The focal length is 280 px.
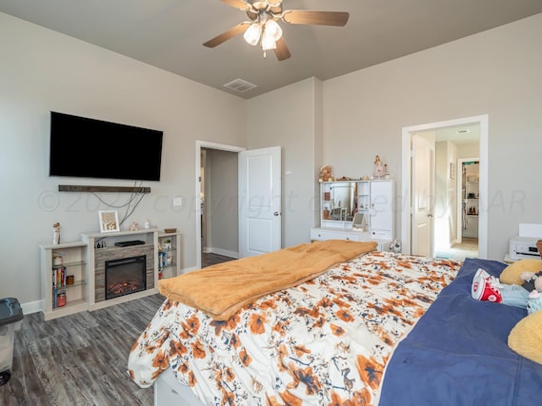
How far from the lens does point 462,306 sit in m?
1.16

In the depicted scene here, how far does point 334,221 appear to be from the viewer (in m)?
4.13

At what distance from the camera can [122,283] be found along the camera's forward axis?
11.2ft

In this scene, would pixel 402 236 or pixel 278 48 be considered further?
pixel 402 236

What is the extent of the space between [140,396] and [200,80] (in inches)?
159

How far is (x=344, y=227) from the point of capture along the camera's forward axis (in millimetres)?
4024

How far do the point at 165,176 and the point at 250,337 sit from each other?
11.0 ft

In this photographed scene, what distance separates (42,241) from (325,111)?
402 centimetres

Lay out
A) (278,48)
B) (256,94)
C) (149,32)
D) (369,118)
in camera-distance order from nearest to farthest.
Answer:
(278,48)
(149,32)
(369,118)
(256,94)

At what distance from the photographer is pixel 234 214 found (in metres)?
5.62

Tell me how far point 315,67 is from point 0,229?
161 inches

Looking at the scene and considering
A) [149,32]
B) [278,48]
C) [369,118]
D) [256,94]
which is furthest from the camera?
[256,94]

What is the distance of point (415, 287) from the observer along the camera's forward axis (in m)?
1.51

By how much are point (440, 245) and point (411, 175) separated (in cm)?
341

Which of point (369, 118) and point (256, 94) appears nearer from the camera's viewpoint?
point (369, 118)

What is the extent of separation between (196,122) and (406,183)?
3233mm

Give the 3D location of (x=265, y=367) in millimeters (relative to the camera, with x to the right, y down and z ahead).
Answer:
(-21, 656, 1104)

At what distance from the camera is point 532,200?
9.04 feet

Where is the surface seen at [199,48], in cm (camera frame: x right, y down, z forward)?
(-87, -190, 342)

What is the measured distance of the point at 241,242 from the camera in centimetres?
504

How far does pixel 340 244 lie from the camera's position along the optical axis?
252 cm

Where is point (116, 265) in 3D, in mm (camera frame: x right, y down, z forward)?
(-1825, 745, 3357)

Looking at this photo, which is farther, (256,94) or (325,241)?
(256,94)
